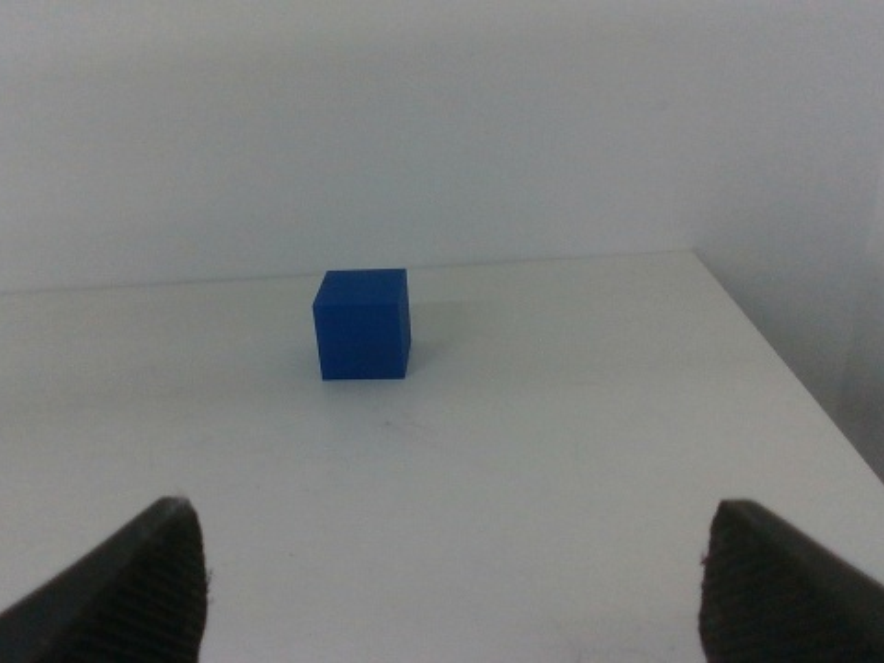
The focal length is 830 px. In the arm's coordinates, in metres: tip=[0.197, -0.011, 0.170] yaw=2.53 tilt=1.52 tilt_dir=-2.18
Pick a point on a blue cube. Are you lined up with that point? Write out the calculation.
Blue cube: pixel (361, 301)
Going straight down, the gripper lands: below the picture
Error right in the picture ~ -0.043 m
Error up in the picture ~ 0.346 m
Picture right, in the arm's axes = (cos(yaw), sin(yaw)) = (cos(2.53), sin(2.53)) = (-0.819, 0.574)
Picture up, in the arm's axes = (-sin(yaw), cos(yaw)) = (-0.574, -0.819)
Move = error right * picture right + error up * picture up = -0.043 * (-0.819, 0.574) + 0.346 * (-0.574, -0.819) = (-0.163, -0.308) m
New position = tip + move = (0.197, -0.011) + (-0.163, -0.308) = (0.034, -0.319) m
Distance to move = sqrt((-0.163)**2 + (-0.308)**2) = 0.348 m
Lined up (within 0.02 m)? 0.348 >= 0.02, so no
